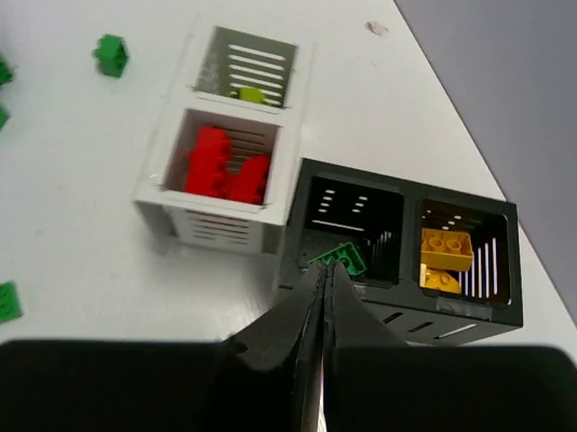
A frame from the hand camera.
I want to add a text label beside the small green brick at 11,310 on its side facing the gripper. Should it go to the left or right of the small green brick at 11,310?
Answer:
right
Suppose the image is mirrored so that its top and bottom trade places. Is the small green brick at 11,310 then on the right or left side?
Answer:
left
